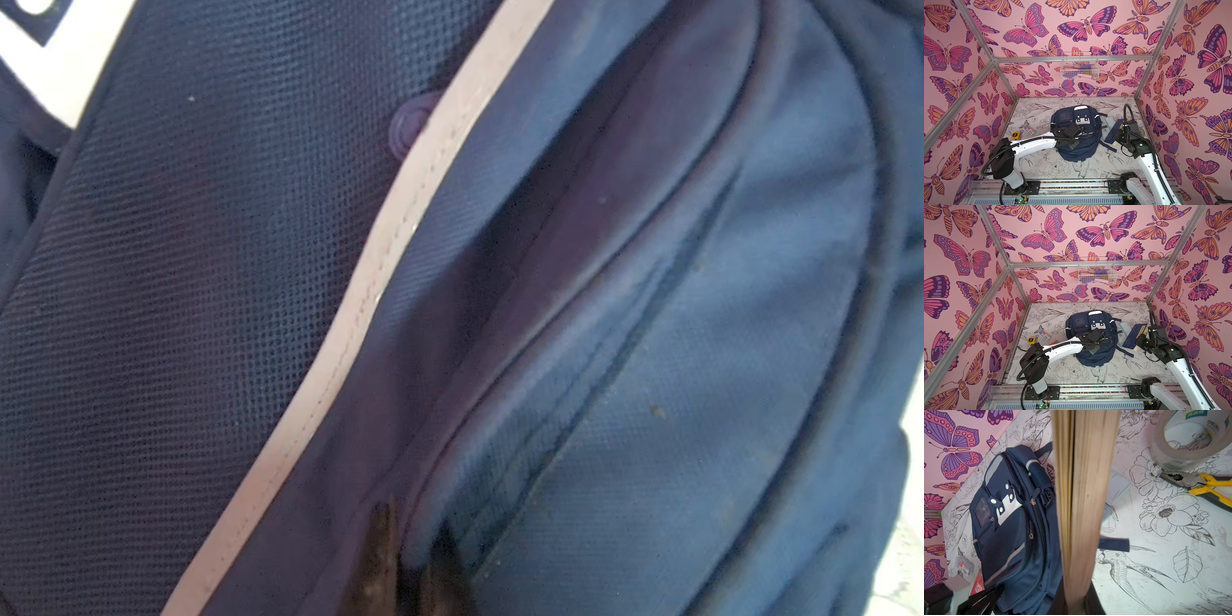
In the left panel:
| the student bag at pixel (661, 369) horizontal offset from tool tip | right by 0.045 metres |
